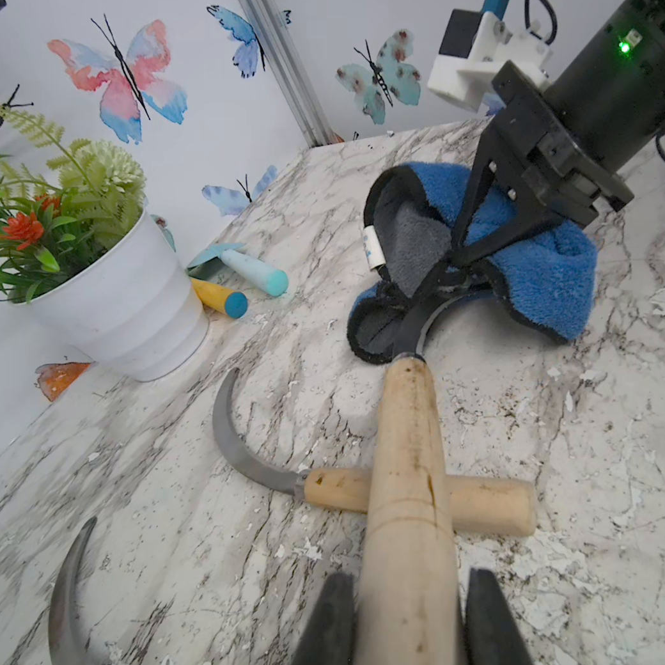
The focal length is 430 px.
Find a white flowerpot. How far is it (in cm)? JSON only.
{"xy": [126, 309], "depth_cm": 35.3}
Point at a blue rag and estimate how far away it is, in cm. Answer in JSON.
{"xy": [539, 274], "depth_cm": 23.5}
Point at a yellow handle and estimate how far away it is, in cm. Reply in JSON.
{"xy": [492, 506], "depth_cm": 19.9}
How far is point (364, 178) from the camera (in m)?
0.54
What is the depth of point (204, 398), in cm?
36.8
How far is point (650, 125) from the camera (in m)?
0.20
